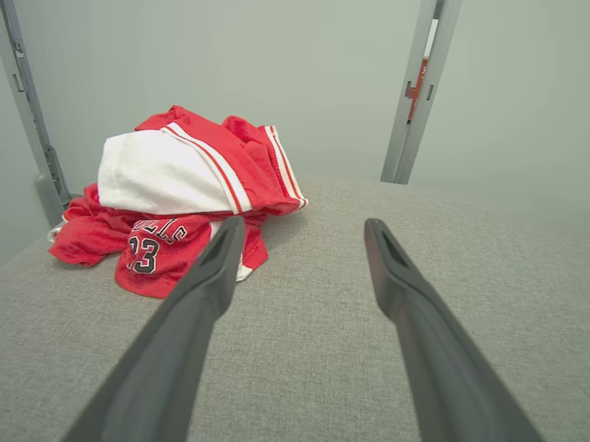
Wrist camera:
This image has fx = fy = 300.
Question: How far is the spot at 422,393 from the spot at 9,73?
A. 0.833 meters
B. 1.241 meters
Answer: A.

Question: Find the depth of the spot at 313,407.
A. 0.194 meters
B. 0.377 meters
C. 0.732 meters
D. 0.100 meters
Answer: A.

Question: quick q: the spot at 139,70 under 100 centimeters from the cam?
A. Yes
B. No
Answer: A.

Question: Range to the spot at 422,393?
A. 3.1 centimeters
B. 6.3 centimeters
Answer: B.

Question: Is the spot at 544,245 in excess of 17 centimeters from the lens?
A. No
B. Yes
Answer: B.

